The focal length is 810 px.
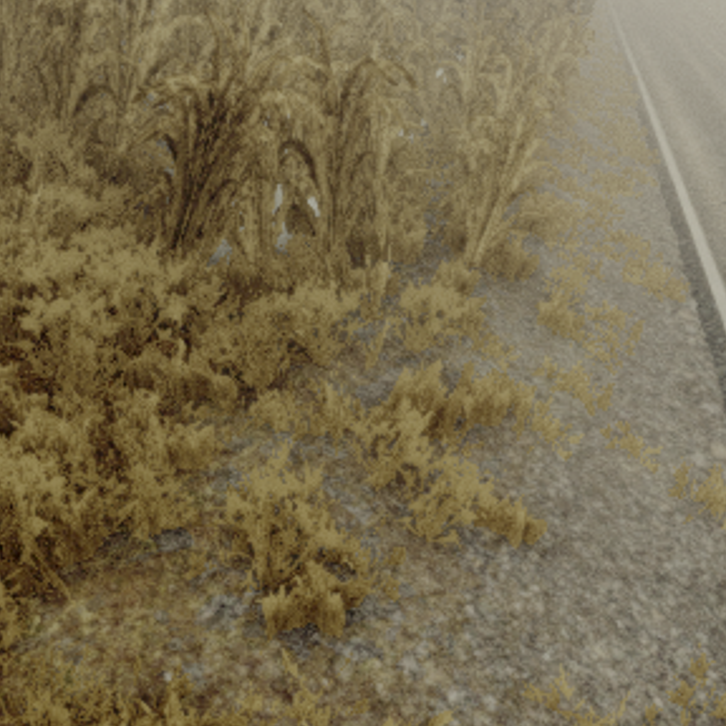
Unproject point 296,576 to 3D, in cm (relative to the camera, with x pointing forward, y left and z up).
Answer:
(353, 25, -88)

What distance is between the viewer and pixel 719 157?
13.8m

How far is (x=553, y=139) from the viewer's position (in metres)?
12.0

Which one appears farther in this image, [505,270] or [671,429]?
[505,270]

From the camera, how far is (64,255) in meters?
4.83

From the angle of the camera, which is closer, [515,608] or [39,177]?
[515,608]

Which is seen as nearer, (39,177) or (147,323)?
(147,323)

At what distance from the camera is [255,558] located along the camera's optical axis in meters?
3.73

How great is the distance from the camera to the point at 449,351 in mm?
5968

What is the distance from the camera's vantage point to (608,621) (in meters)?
4.17

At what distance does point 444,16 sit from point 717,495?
37.7 ft

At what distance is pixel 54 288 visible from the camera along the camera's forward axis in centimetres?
526

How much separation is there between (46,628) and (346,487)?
5.13 feet

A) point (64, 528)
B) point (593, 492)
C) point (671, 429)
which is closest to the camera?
point (64, 528)

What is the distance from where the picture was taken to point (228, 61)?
298 inches

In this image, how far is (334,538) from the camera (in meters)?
3.56

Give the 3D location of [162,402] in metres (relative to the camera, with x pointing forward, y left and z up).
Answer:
(4.77, 1.09, -0.20)

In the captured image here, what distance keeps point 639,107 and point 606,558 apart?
46.7 feet

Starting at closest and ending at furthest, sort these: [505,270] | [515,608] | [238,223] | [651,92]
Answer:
[515,608], [238,223], [505,270], [651,92]

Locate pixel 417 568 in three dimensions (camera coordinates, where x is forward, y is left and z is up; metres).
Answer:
(4.14, -0.30, -1.02)

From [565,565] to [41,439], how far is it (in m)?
2.75

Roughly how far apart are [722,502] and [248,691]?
333cm

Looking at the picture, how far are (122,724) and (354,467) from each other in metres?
1.97
